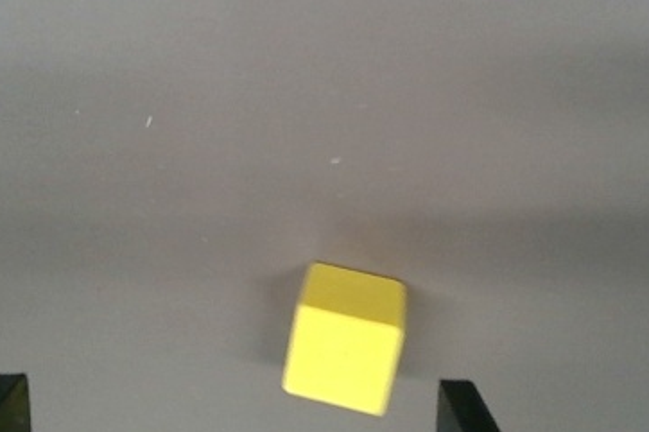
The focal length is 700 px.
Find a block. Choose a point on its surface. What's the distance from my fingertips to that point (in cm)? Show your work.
Where the fingertips would meet: pixel (240, 397), depth ≈ 16.4 cm
Block: pixel (345, 339), depth ≈ 31.9 cm
Forward = object depth − fingertip depth = 31.9 − 16.4 = 15.5 cm
Right of the fingertips ≈ 3.8 cm
Down from the fingertips ≈ 3.0 cm
Straight-line distance = √(forward² + right² + down²) = √(15.5² + 3.8² + 3.0²) = 16.2 cm
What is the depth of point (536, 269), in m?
0.35
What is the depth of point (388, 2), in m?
0.32
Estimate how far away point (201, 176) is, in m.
0.36
